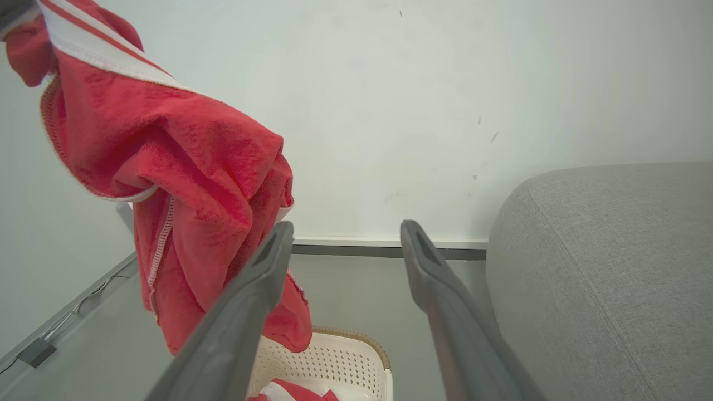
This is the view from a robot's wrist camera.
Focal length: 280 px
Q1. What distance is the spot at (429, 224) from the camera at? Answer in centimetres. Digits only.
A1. 70.4

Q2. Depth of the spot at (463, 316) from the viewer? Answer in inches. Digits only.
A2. 2.8

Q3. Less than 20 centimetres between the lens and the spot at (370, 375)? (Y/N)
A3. N.

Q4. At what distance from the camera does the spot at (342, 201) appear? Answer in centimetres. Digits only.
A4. 72.8

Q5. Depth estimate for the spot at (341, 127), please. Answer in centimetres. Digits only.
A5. 62.1

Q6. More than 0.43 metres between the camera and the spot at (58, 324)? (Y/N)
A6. Y.

